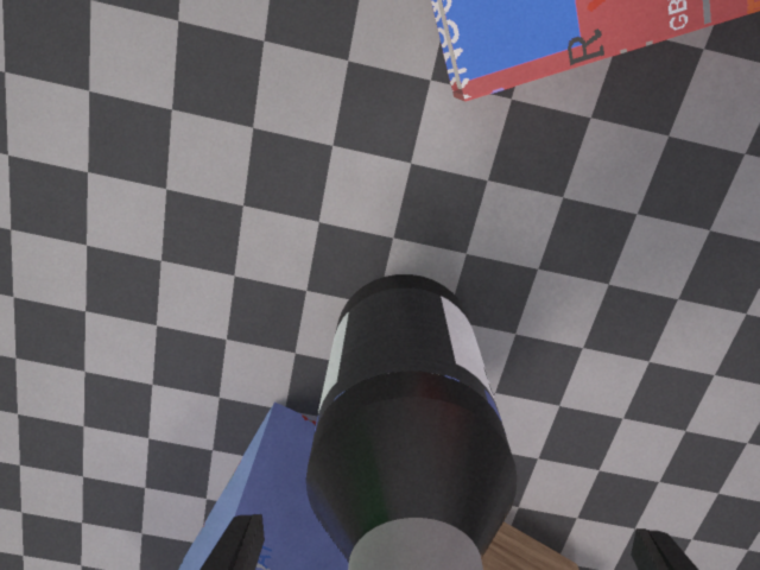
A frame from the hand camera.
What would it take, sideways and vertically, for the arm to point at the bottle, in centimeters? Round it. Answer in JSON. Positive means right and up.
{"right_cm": -1, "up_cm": 1}
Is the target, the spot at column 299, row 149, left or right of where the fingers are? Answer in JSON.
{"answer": "left"}
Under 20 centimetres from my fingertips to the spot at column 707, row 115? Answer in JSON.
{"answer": true}
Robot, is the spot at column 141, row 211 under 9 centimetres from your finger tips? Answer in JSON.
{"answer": false}
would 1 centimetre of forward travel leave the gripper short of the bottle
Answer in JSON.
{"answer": true}
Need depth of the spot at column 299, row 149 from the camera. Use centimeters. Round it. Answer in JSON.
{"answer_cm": 20}
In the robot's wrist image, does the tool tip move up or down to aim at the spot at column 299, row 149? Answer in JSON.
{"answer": "up"}
